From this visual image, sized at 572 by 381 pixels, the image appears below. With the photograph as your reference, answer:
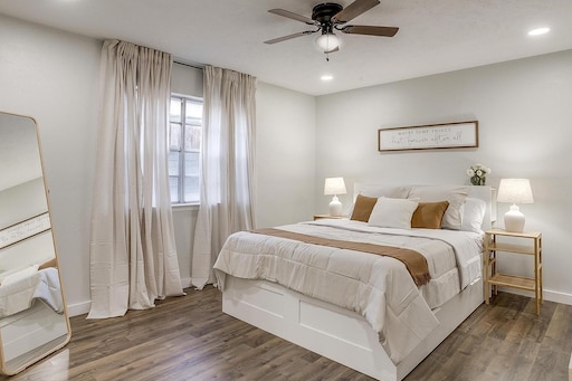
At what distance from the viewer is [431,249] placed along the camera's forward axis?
106 inches

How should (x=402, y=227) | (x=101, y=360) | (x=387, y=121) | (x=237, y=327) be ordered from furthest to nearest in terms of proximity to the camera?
(x=387, y=121) → (x=402, y=227) → (x=237, y=327) → (x=101, y=360)

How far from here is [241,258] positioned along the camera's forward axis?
9.90ft

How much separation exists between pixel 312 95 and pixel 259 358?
416cm

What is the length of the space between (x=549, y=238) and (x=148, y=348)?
402cm

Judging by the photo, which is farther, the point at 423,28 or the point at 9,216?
the point at 423,28

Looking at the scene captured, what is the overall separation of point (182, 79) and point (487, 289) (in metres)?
3.99

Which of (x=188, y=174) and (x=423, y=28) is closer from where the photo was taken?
(x=423, y=28)

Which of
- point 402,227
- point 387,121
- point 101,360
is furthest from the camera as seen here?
point 387,121

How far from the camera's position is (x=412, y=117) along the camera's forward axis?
180 inches

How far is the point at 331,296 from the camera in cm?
238

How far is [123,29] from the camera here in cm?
298

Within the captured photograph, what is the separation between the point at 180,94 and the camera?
154 inches

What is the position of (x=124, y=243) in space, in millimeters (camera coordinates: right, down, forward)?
(-1570, 507, 3281)

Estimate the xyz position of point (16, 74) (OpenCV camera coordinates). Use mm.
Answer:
(-2268, -977, 2779)

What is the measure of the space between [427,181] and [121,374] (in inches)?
153

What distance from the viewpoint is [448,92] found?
4287 mm

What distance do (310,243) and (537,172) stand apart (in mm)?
2744

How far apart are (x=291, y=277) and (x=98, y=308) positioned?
6.28 ft

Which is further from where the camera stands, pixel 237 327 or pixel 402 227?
pixel 402 227

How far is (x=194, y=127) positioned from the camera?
4.16m

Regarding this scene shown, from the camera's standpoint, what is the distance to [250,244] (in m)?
3.02

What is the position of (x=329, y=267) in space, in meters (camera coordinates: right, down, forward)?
(0.30, 0.54, 2.43)
